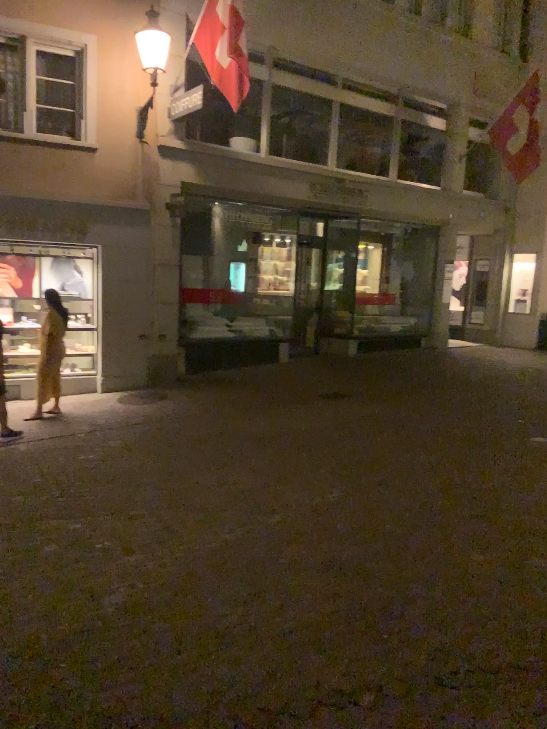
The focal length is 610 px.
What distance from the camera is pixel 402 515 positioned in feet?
13.5

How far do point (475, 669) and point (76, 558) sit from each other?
7.64ft

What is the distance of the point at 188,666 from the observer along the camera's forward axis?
2.56 meters

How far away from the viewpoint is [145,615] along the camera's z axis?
297 centimetres

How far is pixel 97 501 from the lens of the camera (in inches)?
181

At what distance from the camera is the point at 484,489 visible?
4.50 m

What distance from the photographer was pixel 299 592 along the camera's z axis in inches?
123

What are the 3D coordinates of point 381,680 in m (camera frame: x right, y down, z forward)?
(0.43, 1.28, 2.41)

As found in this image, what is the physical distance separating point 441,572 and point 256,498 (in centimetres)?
165

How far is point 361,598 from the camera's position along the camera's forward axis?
3039 mm

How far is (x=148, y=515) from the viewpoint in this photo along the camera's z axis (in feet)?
14.1

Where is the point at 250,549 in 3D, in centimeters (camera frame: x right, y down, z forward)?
(-13, 116, 366)

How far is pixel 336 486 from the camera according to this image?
4750 millimetres

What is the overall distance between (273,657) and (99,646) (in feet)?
2.61

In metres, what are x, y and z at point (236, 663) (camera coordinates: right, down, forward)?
(-0.15, 1.30, 2.56)
